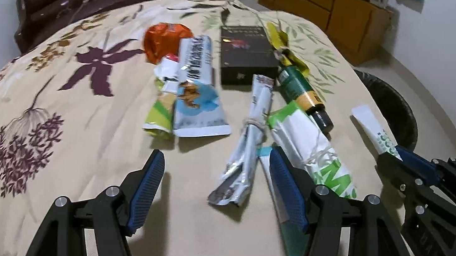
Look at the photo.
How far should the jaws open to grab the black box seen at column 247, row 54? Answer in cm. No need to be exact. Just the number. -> 5
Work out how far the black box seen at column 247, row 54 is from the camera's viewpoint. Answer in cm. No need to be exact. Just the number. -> 18
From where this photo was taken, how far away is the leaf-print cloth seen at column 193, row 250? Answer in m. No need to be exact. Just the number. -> 0.09
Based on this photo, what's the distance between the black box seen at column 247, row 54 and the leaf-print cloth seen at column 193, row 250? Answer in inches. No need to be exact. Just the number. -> 7
